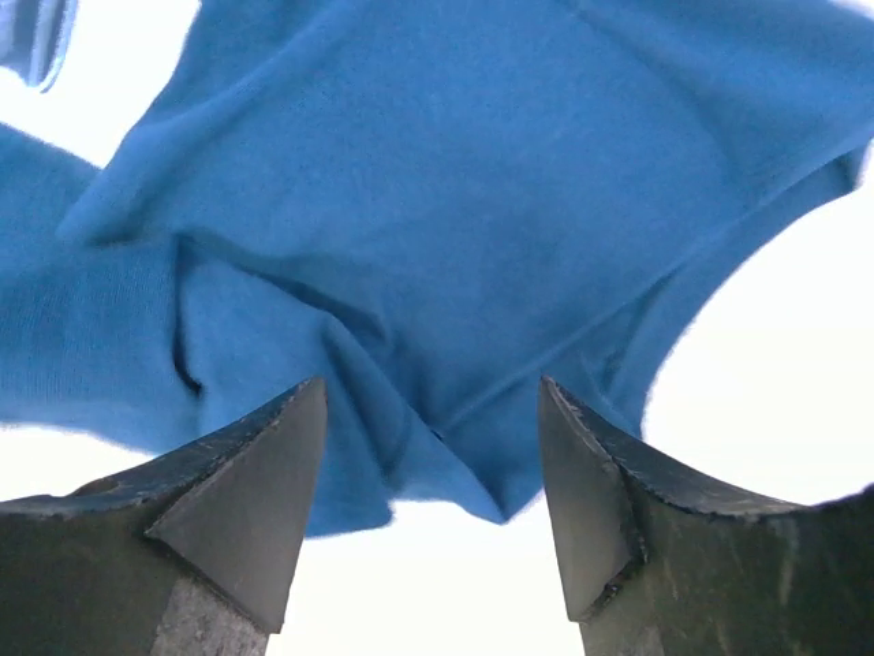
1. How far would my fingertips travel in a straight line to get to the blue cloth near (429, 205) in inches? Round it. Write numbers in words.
three inches
